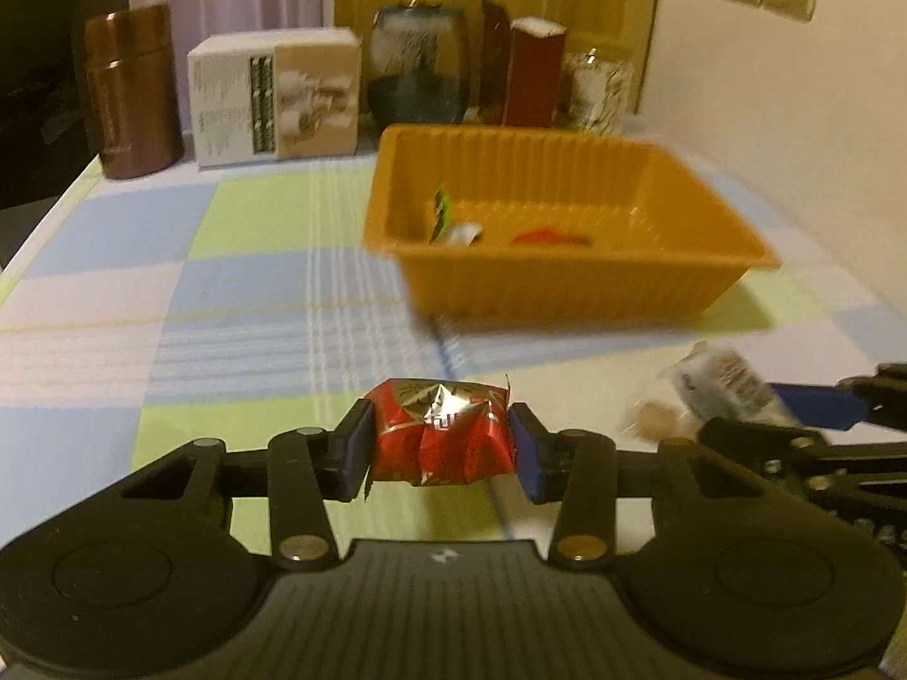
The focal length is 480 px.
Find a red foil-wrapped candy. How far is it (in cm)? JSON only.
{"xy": [444, 435], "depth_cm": 13.7}
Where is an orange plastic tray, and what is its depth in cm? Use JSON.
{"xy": [558, 282], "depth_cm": 27.9}
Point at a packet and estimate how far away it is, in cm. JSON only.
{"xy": [717, 384], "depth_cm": 17.0}
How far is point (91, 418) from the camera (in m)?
0.211
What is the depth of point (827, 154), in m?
0.405
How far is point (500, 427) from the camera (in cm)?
14.0
